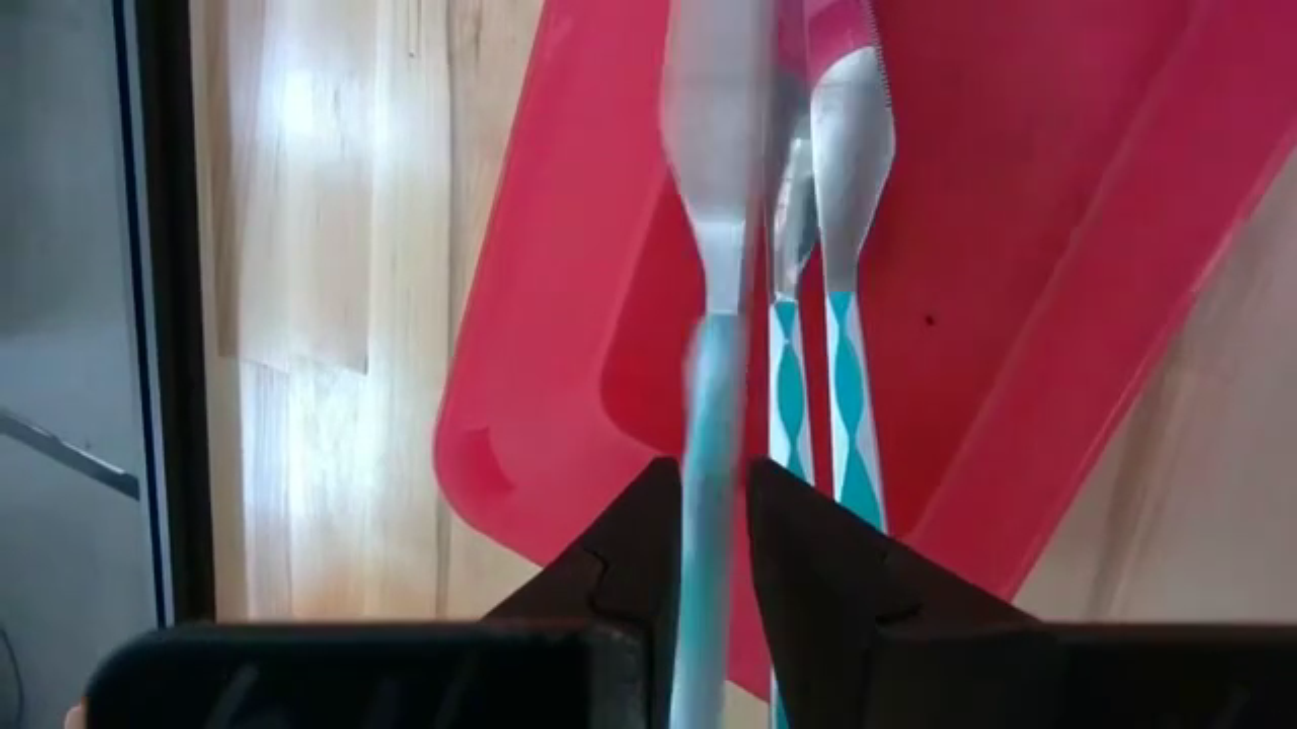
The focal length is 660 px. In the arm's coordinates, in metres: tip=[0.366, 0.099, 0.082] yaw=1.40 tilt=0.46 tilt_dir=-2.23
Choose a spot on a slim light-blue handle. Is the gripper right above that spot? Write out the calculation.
Slim light-blue handle: at (858, 474)
Going straight down, the gripper lands at: (770, 435)
Offset right in the picture: about 0.019 m
Offset up in the picture: about -0.005 m
Picture right, in the arm's axes = (cos(yaw), sin(yaw)) = (cos(1.40), sin(1.40)) = (0.170, 0.985)
Picture up, in the arm's axes = (-sin(yaw), cos(yaw)) = (-0.985, 0.170)
Move = offset right * picture right + offset up * picture up = 0.019 * (0.170, 0.985) + (-0.005) * (-0.985, 0.170) = (0.008, 0.018) m
New position = tip + move = (0.366, 0.099) + (0.008, 0.018) = (0.374, 0.117) m
Distance to move = sqrt(0.008^2 + 0.018^2) = 0.01970 m
Lined up (within 0.02 m)? 0.01970 < 0.02, so yes
